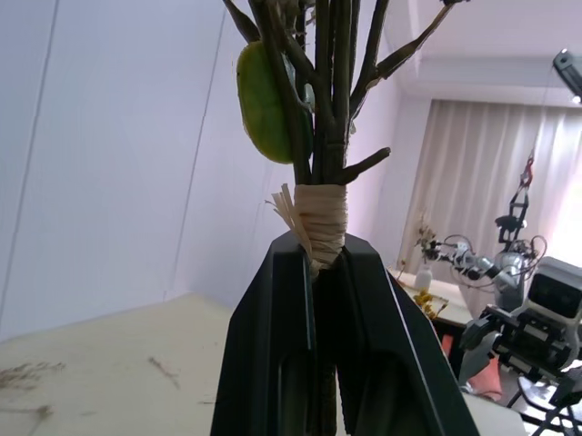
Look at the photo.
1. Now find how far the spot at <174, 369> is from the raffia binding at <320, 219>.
515 millimetres
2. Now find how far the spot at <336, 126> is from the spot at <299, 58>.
20 millimetres
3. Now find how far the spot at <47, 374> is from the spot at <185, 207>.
437 millimetres
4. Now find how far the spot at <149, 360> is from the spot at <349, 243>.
532 millimetres
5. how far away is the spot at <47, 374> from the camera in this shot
428 millimetres
